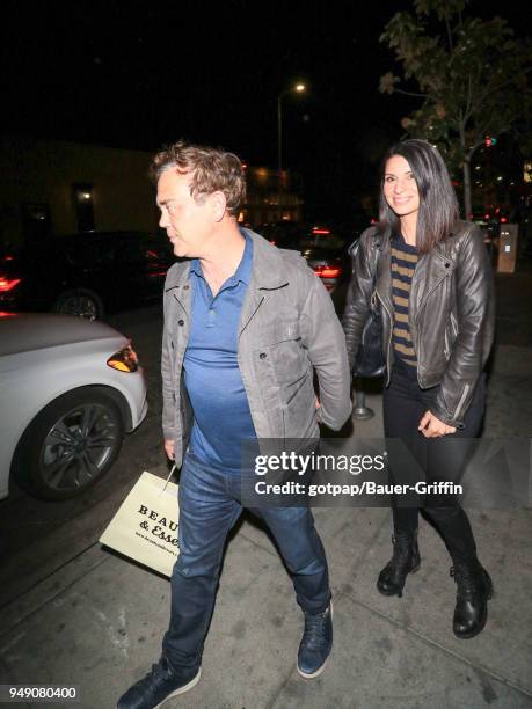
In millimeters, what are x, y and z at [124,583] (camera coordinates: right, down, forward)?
(-813, 1316, 2723)

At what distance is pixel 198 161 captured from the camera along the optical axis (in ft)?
5.61

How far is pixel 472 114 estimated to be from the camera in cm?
767

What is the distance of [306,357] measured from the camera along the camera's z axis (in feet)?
6.33

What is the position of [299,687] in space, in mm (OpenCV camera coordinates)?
(150, 1490, 2117)

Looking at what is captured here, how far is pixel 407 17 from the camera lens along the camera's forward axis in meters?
6.84

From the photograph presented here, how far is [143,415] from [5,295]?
559cm

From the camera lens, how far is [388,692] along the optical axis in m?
2.07

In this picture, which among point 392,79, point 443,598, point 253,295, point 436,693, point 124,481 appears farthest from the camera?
point 392,79

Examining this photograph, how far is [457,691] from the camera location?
80.8 inches

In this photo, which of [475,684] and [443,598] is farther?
[443,598]

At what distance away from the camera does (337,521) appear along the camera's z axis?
125 inches

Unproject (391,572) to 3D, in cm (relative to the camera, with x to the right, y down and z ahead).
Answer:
(69, 121, 262)

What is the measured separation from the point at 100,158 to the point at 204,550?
2095cm

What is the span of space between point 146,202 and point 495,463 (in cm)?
2117

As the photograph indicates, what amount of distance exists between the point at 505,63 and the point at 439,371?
23.0 ft

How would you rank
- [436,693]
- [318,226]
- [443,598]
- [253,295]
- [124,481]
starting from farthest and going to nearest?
[318,226]
[124,481]
[443,598]
[436,693]
[253,295]

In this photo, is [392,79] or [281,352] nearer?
[281,352]

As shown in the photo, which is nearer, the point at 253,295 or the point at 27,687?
the point at 253,295

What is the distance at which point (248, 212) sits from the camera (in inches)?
1351

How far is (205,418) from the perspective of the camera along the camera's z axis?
1.92m

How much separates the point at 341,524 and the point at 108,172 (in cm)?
2047

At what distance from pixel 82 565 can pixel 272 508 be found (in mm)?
1577
